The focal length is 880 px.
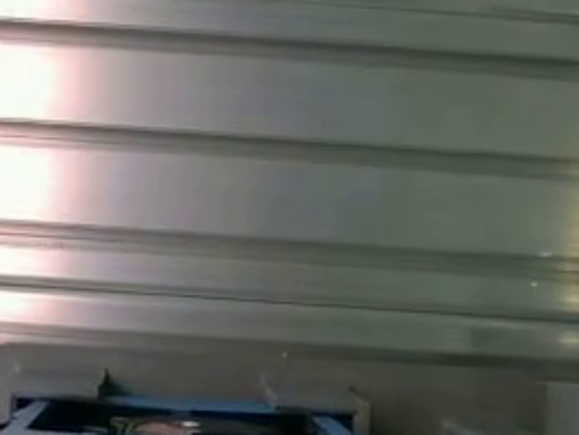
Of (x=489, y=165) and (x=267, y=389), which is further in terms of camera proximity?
(x=489, y=165)

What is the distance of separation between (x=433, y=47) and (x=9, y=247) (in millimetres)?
185

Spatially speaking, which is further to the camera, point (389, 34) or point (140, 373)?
point (389, 34)

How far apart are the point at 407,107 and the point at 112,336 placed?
147 mm

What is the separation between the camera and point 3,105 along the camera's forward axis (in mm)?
336

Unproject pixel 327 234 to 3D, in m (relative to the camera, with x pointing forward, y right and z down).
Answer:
(0.351, 0.014, 0.007)

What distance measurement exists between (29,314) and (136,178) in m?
0.068

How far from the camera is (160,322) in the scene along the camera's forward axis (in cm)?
34.0

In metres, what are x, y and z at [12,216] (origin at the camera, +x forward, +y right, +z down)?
(0.334, -0.109, -0.001)

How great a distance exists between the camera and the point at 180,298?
1.120 feet

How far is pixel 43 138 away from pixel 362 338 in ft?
0.486

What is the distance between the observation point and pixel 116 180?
0.340 meters

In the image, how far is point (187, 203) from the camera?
344 mm

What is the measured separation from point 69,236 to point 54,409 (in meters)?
0.080

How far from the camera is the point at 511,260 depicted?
1.184ft

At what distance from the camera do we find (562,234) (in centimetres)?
36.4

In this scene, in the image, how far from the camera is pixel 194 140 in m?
0.345

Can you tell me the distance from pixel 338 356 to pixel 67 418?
0.116 metres

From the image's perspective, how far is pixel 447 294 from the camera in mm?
357

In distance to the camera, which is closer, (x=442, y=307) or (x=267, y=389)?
(x=267, y=389)

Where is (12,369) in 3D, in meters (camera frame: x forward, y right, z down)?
(0.324, -0.106, 0.058)
